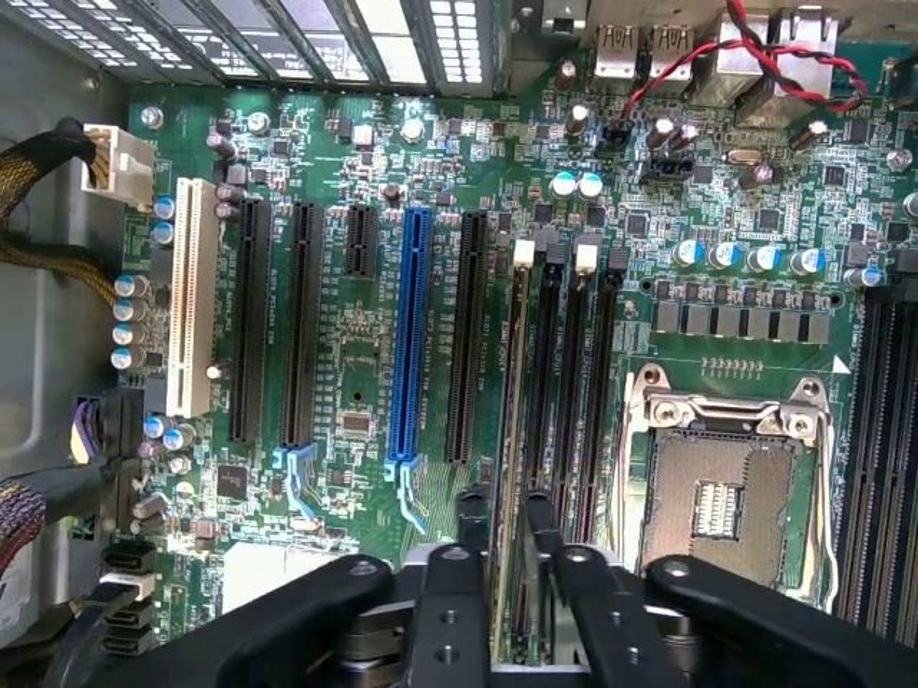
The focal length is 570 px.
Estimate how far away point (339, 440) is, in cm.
21.5
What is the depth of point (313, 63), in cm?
18.9
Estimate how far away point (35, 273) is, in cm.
18.7
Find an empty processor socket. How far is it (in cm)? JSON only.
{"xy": [717, 502], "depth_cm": 20.3}
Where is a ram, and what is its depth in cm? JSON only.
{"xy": [509, 389], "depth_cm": 20.7}
